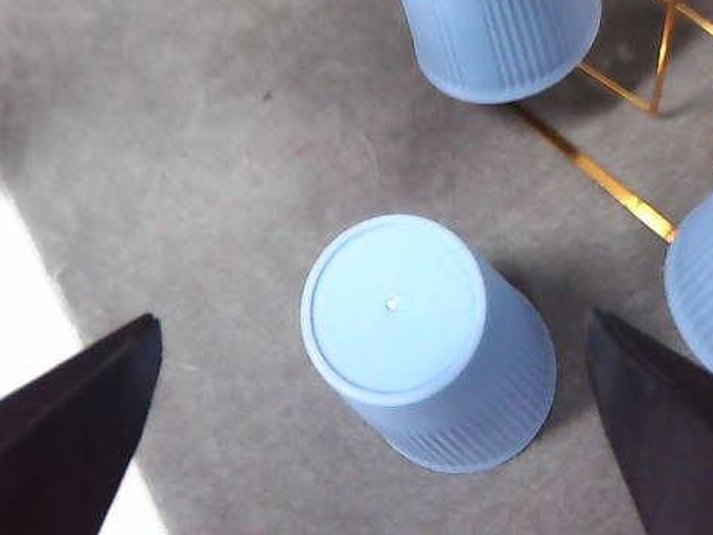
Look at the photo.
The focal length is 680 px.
1. Operator here: in the gripper camera, should I jog up or down to aim at the table cup?
a: up
b: down
b
2. Estimate the left/right move needed to align the gripper with the table cup.
0.6 inches to the right
3. Question for the scene: gripper goes 5.3 inches ahead in its facing direction — is the table cup still beyond it?
a: Yes
b: No
b
